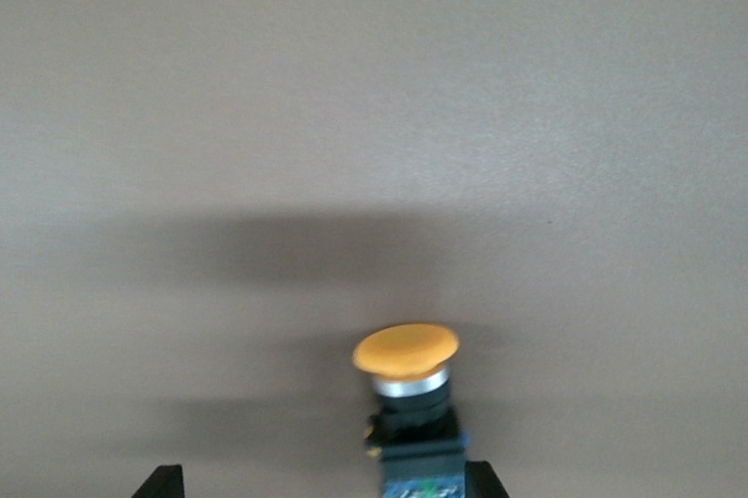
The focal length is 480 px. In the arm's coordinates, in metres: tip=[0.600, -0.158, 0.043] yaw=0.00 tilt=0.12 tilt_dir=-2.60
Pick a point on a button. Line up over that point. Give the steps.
Button: pixel (410, 407)
Spot straight below the gripper: (341, 413)
Offset right in the image ≈ 0.030 m
Offset up in the image ≈ 0.013 m
Image right, in the arm's axes = (cos(yaw), sin(yaw)) = (cos(0.00), sin(0.00)) = (1.000, 0.000)
Image up, in the arm's axes = (-sin(yaw), cos(yaw)) = (0.000, 1.000)
Move = offset right × image right + offset up × image up = 0.030 × (1.000, 0.000) + 0.013 × (0.000, 1.000) = (0.030, 0.013) m
New position = tip + move = (0.600, -0.158) + (0.030, 0.013) = (0.630, -0.145) m
Distance to move = √(0.030² + 0.013²) = 0.033 m
Lined up before the move (within 0.02 m)? 0.033 ≥ 0.02, so no
